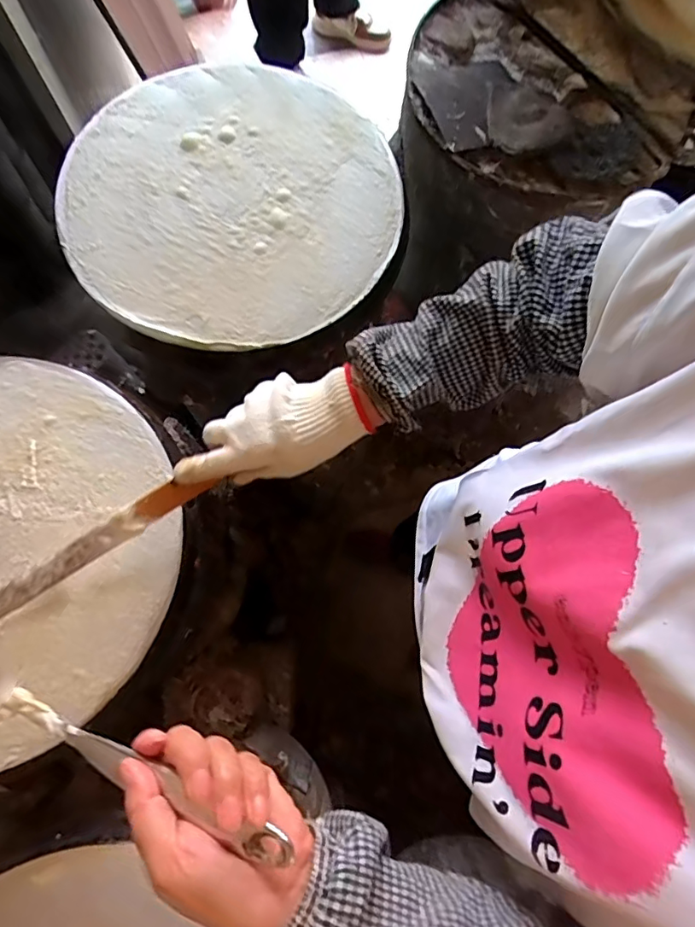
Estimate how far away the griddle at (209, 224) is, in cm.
59.7
